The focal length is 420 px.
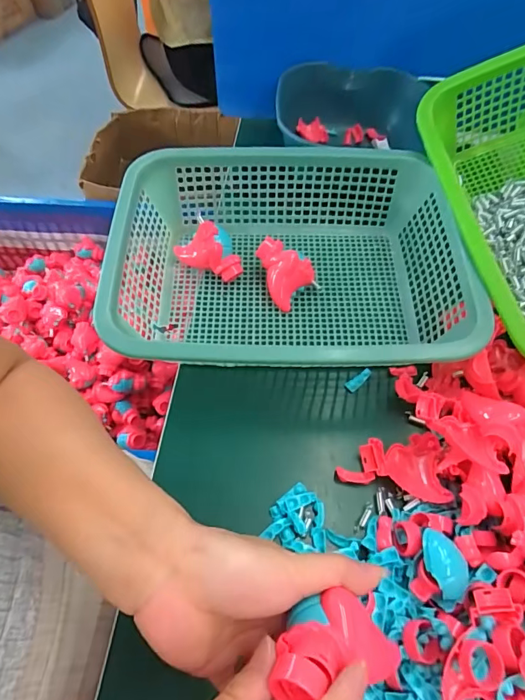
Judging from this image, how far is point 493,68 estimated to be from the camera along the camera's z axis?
0.464 metres

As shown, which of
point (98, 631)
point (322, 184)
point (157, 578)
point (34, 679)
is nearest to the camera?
point (157, 578)

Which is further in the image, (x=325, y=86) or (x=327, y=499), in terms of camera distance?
(x=325, y=86)

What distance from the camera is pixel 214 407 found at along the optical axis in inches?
17.33

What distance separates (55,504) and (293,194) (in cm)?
41.2

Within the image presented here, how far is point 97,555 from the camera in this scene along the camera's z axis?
22.4 cm

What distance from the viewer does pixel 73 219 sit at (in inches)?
40.16

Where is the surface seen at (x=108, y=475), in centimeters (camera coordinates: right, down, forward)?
(-9.3, 7.6, 25.7)

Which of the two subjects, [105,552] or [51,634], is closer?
[105,552]

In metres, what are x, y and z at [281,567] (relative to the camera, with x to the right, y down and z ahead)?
(0.010, 0.111, 0.217)

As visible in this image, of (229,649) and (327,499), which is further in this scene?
(327,499)

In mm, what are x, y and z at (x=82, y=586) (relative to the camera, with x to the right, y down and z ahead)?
(-151, 198, 356)

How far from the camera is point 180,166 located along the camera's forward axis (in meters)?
0.472

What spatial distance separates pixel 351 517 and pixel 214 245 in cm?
30.7

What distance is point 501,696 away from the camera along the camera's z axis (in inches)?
10.34

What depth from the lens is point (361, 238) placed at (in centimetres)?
53.7

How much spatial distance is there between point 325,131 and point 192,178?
0.271 m

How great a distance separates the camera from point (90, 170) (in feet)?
4.505

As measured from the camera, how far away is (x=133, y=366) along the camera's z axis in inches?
33.59

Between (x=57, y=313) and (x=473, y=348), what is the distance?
2.533 feet

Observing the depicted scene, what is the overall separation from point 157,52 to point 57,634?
1394 millimetres

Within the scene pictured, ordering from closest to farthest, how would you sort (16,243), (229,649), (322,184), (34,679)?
(229,649), (34,679), (322,184), (16,243)

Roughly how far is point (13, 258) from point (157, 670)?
1.091 metres
